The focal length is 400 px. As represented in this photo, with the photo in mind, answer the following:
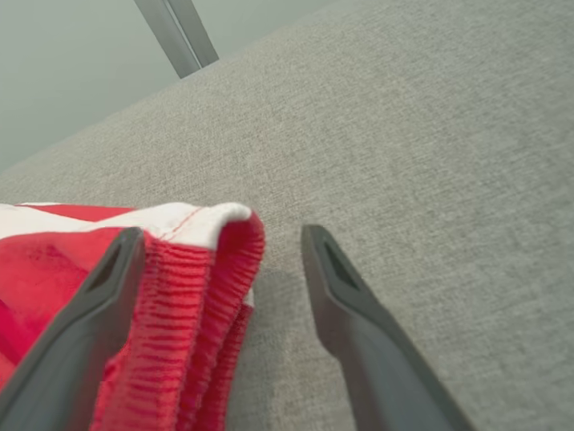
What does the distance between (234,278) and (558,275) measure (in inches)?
3.39

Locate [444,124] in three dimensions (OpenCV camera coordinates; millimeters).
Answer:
(60, -36, 168)

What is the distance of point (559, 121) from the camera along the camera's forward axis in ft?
0.50

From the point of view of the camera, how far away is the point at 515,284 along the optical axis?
0.12 meters

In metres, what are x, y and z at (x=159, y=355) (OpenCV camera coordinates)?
(-0.032, 0.036, 0.099)

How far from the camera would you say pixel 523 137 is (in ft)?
0.49

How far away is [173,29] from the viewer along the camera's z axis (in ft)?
1.89

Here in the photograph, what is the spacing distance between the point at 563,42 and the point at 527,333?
0.430 feet

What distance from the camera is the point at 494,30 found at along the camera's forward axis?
7.84 inches

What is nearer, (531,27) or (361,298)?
(361,298)

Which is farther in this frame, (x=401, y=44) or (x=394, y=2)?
(x=394, y=2)

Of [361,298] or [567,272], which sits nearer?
[361,298]

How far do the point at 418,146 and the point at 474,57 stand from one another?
60 millimetres

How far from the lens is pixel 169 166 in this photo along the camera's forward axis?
0.699 feet

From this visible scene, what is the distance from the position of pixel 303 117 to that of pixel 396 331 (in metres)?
0.14

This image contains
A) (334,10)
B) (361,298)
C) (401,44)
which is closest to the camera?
(361,298)

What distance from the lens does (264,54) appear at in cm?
28.6

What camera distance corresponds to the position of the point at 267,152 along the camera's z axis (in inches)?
7.52

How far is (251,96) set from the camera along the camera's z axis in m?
0.24

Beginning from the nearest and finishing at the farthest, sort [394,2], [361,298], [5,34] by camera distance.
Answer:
[361,298], [394,2], [5,34]

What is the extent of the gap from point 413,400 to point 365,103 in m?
0.15

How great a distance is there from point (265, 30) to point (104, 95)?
0.28 metres

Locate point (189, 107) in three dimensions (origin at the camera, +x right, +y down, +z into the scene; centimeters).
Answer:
(-6.6, -7.5, 26.4)
